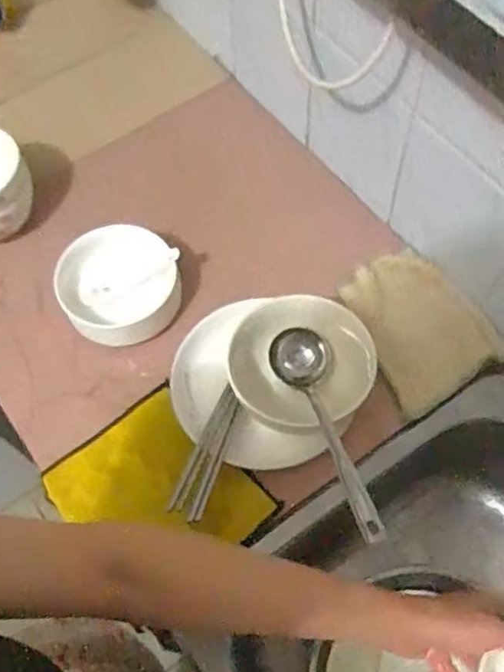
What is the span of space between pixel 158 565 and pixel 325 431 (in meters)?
0.234

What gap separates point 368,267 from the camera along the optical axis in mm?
650

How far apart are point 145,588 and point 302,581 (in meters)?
0.105

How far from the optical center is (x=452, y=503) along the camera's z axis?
2.160 feet

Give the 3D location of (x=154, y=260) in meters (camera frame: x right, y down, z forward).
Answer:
(-0.103, -0.069, 0.652)

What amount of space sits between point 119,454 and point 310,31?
17.88 inches

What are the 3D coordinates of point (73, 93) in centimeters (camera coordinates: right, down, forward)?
(-23.7, -30.5, 86.2)

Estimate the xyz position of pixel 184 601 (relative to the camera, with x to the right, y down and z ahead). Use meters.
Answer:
(-0.041, 0.166, 0.339)

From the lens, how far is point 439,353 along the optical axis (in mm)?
607

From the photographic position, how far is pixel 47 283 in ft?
2.200

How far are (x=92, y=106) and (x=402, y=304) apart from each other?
506mm

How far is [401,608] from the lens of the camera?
380mm

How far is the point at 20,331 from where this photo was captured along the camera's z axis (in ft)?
2.160

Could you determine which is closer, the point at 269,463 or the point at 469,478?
the point at 269,463

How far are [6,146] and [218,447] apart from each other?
0.395 m

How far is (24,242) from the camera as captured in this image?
2.317ft

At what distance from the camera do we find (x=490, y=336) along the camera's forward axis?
601 millimetres

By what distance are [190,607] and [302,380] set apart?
11.06 inches

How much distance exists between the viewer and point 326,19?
2.007 feet
